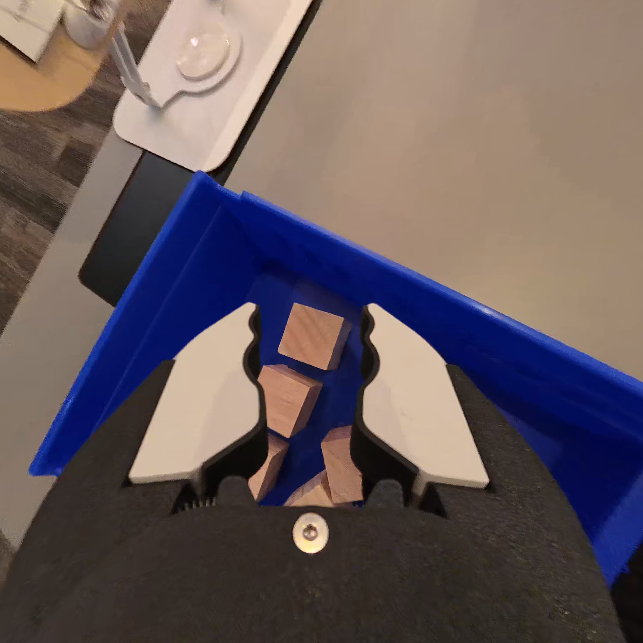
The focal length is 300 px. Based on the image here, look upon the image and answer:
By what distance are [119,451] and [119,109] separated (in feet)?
1.388

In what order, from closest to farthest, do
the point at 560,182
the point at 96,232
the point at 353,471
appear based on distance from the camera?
the point at 353,471 → the point at 560,182 → the point at 96,232

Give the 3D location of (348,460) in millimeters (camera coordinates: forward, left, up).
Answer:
(189, -17, -89)

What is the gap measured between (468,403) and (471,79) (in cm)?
28.3

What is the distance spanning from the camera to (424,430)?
0.072 meters

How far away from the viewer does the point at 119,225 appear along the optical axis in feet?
1.040

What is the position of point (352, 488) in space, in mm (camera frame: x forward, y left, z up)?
(187, -19, -106)

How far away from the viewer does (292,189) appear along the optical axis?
272 millimetres

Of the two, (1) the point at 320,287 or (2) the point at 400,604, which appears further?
(1) the point at 320,287

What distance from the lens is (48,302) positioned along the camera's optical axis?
32.9 centimetres

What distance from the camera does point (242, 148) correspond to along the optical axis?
29.2cm

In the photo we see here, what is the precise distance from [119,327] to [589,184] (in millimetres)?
327

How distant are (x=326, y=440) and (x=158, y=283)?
0.148 meters

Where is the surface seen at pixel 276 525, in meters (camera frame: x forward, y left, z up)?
(0.050, 0.008, -0.035)

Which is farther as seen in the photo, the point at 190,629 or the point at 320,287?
the point at 320,287

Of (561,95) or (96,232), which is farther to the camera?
(96,232)

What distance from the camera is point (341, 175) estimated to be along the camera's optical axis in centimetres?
26.1

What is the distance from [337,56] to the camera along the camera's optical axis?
0.909 ft

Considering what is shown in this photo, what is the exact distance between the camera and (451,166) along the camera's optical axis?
23.9 cm

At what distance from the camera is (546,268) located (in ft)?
0.702

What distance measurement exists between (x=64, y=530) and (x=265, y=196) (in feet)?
0.901

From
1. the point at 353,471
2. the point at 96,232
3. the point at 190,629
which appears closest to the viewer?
the point at 190,629

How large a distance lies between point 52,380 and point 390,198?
392mm
